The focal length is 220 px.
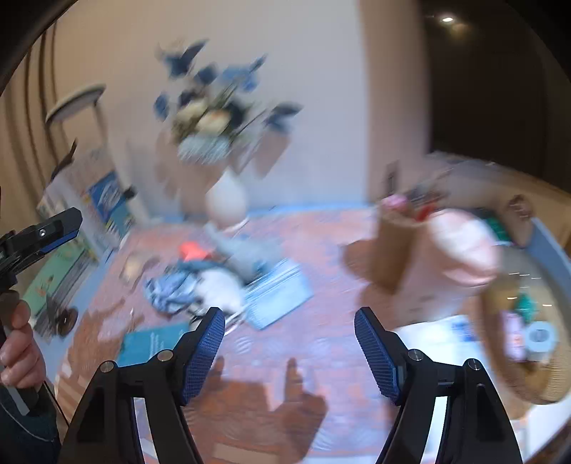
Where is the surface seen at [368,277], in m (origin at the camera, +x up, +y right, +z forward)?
(-0.036, 0.120, 0.310)

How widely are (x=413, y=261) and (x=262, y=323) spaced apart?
0.631ft

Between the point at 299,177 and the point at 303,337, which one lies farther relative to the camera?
the point at 299,177

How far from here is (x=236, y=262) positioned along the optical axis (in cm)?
28.2

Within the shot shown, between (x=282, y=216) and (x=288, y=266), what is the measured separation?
0.639ft

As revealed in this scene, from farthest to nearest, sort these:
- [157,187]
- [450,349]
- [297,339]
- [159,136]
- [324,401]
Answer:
[157,187] > [159,136] > [297,339] > [324,401] > [450,349]

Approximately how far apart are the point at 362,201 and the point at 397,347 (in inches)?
17.92

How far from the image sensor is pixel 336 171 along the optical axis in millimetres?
446

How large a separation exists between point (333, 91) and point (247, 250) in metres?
0.34

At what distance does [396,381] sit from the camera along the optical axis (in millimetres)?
61

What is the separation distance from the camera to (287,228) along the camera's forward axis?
16.92 inches

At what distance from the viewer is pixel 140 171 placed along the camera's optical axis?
0.49 m

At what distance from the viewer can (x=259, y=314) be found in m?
0.27

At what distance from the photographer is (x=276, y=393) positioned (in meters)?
0.21

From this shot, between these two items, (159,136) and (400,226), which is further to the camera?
(159,136)

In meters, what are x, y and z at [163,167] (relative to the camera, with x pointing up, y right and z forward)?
(0.226, -0.327, 0.481)

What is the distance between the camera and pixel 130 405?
48 millimetres

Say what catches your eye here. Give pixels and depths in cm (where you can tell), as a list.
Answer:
- wicker basket (528, 371)
- light blue booklet (278, 296): 28.4 cm
- brown paper bag (389, 246): 24.4 cm
- pink patterned cloth (321, 228): 41.1 cm
